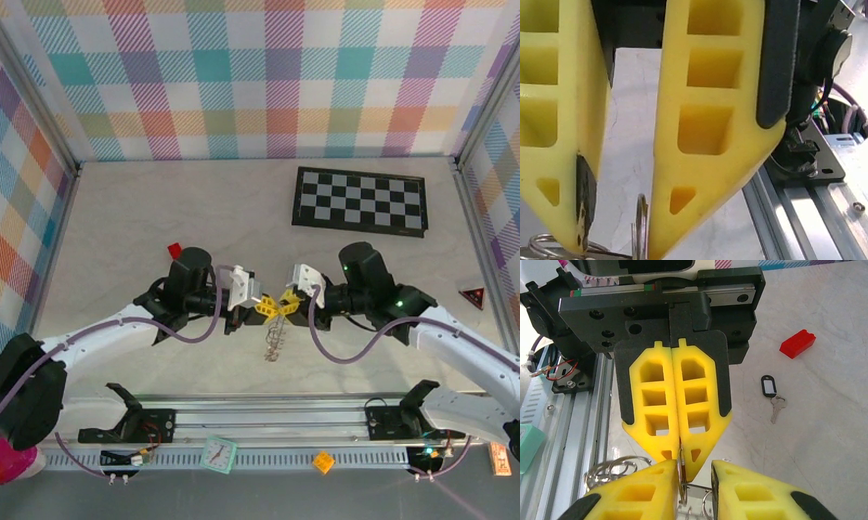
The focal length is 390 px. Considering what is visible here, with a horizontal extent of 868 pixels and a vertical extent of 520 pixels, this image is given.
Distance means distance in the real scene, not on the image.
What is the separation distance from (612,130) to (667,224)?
0.347 metres

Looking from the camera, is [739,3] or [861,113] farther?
[861,113]

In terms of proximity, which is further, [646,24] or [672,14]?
[646,24]

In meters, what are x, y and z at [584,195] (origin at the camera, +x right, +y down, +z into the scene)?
(-0.024, 0.014, 0.081)

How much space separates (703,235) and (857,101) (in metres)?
0.273

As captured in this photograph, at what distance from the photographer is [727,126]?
0.272ft

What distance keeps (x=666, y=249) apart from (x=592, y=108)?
0.126ft

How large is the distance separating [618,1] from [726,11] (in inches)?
2.00

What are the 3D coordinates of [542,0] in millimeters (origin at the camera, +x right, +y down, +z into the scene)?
(-33, -28, 80)

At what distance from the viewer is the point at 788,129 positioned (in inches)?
16.18

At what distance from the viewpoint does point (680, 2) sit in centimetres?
7.8

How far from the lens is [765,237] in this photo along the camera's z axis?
330 millimetres

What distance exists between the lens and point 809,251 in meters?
0.323

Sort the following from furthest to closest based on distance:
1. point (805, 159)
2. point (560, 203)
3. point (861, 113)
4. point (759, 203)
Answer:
point (861, 113)
point (805, 159)
point (759, 203)
point (560, 203)

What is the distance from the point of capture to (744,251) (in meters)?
0.316

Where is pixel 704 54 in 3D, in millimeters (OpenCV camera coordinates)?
(2, -15, 80)

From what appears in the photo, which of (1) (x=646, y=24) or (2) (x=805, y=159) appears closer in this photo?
(1) (x=646, y=24)

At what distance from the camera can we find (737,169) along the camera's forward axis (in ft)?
0.258

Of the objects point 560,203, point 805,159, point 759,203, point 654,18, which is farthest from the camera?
point 805,159

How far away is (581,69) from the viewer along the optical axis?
80mm

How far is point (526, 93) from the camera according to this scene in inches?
2.98

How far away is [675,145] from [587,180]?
0.022 m

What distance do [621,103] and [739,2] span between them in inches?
15.16
